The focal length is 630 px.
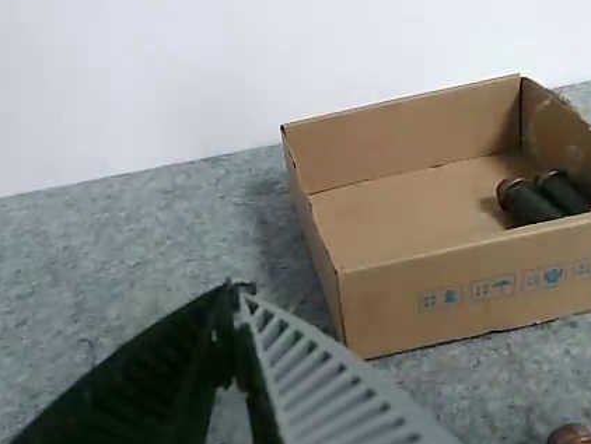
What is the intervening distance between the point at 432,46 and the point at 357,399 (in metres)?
0.40

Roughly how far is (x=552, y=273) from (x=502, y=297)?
0.02m

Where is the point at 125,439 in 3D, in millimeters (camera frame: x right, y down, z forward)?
(-24, 31, 91)

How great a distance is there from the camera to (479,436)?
243 mm

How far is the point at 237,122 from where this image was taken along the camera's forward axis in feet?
1.52

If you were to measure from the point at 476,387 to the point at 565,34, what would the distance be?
12.20 inches

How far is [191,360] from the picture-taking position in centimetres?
11.0

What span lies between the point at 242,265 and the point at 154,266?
2.13 inches

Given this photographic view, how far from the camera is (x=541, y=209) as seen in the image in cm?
33.6

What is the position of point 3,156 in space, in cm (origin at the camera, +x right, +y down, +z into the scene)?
(-21.3, -4.8, 45.3)

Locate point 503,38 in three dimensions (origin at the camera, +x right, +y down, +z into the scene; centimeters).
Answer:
(14.9, -13.2, 45.9)

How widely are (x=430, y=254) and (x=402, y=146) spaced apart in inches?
6.33

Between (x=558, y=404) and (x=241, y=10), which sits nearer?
(x=558, y=404)

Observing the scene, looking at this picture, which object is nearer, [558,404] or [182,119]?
[558,404]

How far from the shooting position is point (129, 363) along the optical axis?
10.8 cm

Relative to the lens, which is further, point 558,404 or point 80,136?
point 80,136

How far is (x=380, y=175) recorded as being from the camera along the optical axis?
1.333 feet

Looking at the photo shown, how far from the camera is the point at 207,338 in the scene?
11.7 centimetres

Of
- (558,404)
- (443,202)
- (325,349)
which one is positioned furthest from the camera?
(443,202)

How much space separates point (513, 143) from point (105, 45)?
0.912ft

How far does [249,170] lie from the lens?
44.8cm

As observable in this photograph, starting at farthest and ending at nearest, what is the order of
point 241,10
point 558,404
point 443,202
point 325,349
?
point 241,10, point 443,202, point 558,404, point 325,349

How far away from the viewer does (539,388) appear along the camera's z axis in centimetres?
25.7
